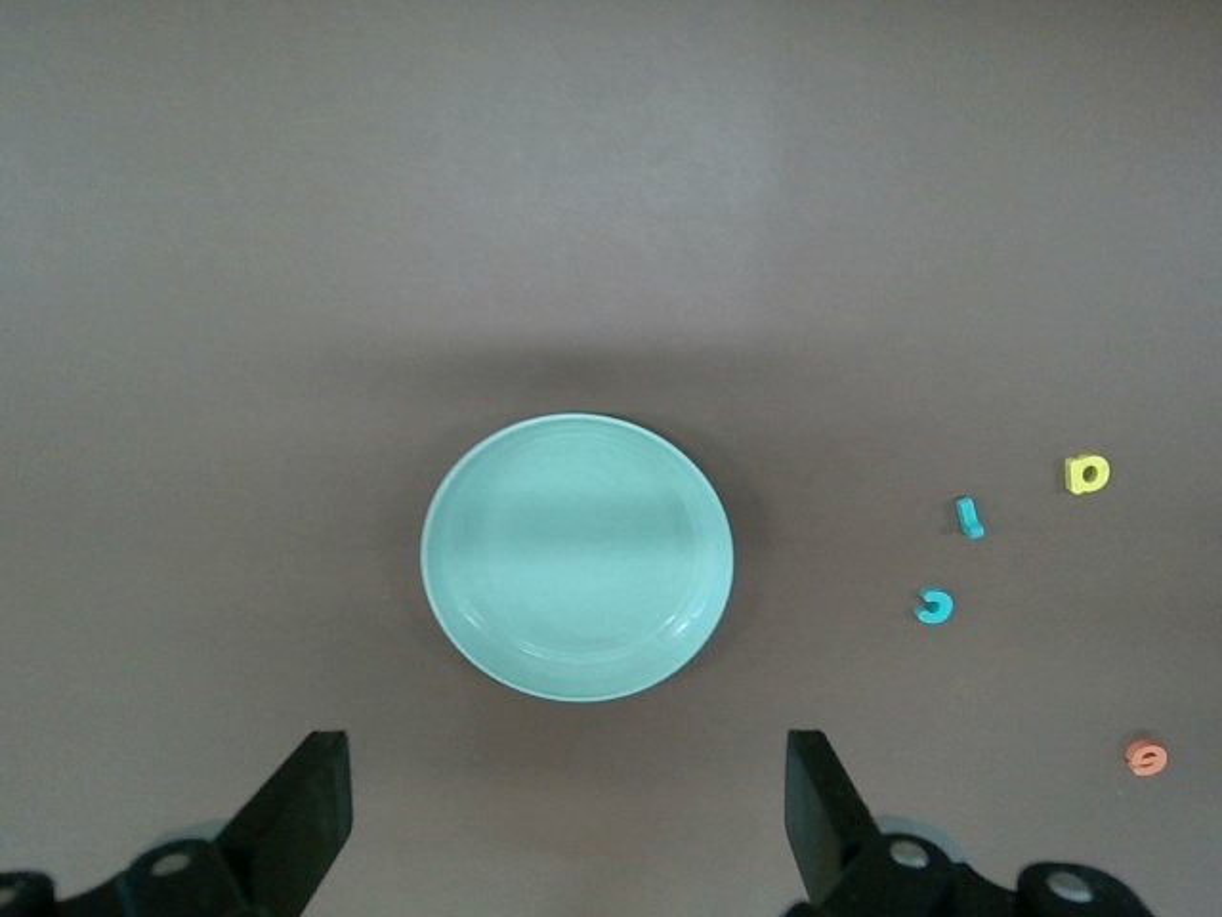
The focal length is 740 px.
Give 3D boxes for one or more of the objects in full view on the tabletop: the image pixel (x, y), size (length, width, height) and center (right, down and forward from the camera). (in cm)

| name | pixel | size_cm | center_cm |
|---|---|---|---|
| turquoise plate | [577, 556] | [19.1, 19.1, 2.2] | [-2.1, 6.5, 48.3] |

